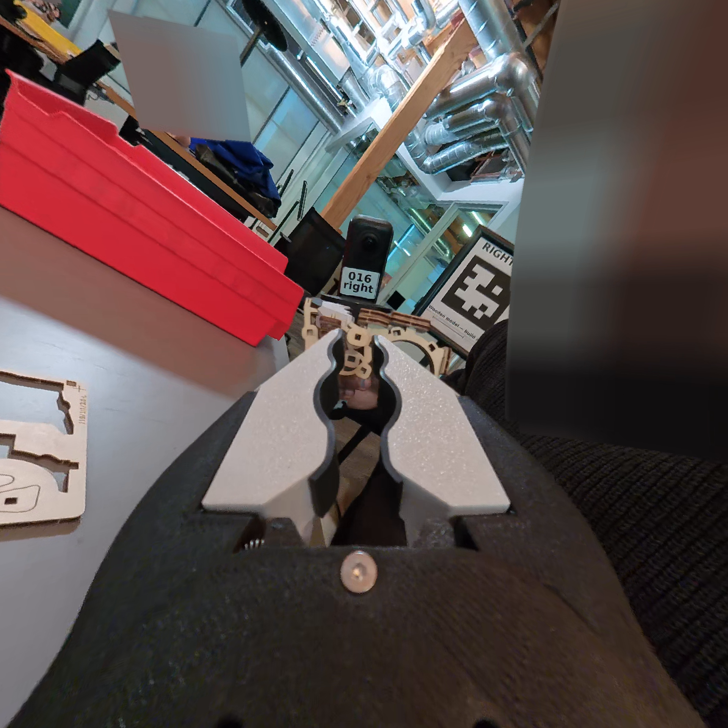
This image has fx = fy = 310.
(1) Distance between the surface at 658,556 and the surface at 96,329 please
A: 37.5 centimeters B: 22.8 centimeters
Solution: A
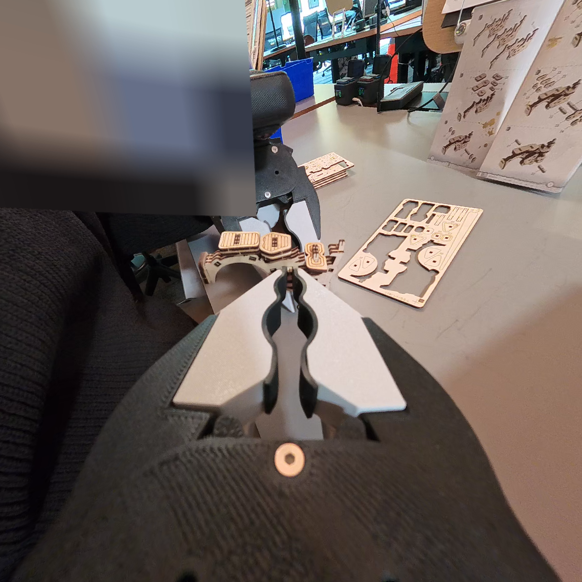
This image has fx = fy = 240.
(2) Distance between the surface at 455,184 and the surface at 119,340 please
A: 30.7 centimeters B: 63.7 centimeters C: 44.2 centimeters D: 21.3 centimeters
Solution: C
